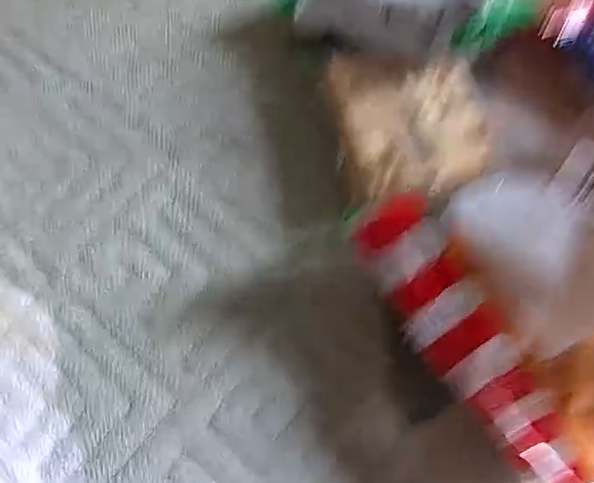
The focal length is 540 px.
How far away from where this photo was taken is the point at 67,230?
12.9cm

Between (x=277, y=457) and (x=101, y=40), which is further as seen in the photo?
(x=101, y=40)

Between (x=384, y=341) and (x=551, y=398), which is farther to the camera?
(x=384, y=341)

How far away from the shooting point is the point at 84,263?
126 millimetres

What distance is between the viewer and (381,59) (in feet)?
0.510

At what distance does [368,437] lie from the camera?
0.401ft

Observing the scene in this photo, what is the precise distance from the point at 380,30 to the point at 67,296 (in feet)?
0.381

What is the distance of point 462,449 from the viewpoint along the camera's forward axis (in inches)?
4.93

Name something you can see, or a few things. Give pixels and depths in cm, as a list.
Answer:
- green-and-white pack (394,3): 15.7 cm
- brown cracker pack (411,126): 14.6 cm

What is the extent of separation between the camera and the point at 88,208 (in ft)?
0.432

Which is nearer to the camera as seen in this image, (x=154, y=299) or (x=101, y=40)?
(x=154, y=299)

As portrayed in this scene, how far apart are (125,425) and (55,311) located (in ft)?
0.107

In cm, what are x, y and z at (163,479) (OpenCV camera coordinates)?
(-2.9, 5.3, 11.0)

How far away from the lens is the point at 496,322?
0.111m

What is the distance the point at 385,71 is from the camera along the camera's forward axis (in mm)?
153

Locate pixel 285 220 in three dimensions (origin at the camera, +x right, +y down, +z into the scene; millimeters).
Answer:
(-3, -5, 140)

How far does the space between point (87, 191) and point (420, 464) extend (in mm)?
108
